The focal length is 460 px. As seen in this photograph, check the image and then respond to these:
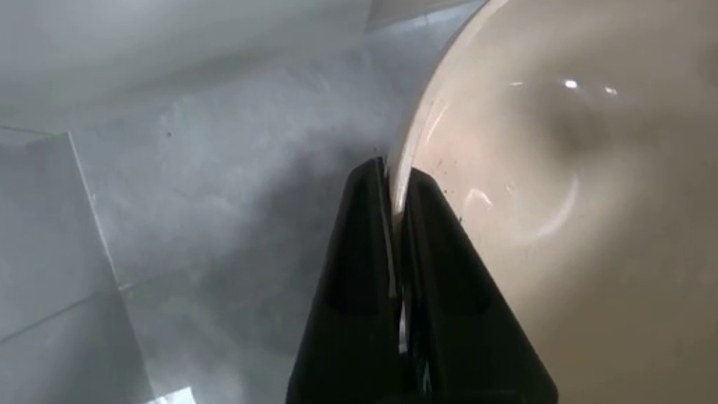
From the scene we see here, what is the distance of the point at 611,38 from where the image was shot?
13.9cm

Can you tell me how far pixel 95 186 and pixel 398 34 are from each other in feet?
1.611

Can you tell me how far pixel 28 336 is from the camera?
1.590 feet

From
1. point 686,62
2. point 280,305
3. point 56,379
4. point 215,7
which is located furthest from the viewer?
point 280,305

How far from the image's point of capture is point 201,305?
69.5cm

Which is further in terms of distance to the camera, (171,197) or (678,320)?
(171,197)

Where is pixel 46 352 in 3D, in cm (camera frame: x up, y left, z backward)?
(-17.2, 35.5, -50.8)

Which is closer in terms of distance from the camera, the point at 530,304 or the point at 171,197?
the point at 530,304

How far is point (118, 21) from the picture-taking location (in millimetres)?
294

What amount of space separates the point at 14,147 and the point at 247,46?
1.065 ft

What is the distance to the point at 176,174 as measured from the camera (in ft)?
2.156

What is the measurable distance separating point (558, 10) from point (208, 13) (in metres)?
0.270

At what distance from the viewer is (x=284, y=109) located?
0.656 meters

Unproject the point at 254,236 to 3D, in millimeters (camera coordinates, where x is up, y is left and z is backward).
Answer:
(-52, 158, -683)

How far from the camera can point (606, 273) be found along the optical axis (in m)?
0.162

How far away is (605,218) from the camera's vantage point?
0.165 metres

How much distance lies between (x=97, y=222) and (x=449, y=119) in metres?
0.665

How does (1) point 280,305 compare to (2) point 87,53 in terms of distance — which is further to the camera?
(1) point 280,305

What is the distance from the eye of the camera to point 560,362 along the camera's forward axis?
152 millimetres

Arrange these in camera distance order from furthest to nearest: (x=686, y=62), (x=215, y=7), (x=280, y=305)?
(x=280, y=305) → (x=215, y=7) → (x=686, y=62)

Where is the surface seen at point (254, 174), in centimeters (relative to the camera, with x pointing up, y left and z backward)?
(4.2, 15.4, -66.7)

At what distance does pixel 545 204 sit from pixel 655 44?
61mm

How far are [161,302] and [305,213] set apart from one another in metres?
0.260
